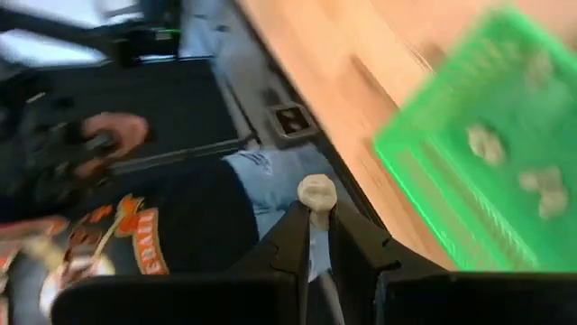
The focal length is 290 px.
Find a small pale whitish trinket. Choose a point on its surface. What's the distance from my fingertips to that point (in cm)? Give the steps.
Where the fingertips would meet: pixel (322, 211), depth ≈ 10.9 cm
Small pale whitish trinket: pixel (485, 144), depth ≈ 20.0 cm
Forward = object depth - fingertip depth = 20.0 - 10.9 = 9.1 cm
Right of the fingertips ≈ 12.2 cm
Down from the fingertips ≈ -3.0 cm
Total distance = √(forward² + right² + down²) = √(9.1² + 12.2² + (-3.0)²) = 15.5 cm
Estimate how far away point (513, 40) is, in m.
0.144
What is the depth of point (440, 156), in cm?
22.6
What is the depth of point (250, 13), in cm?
41.7
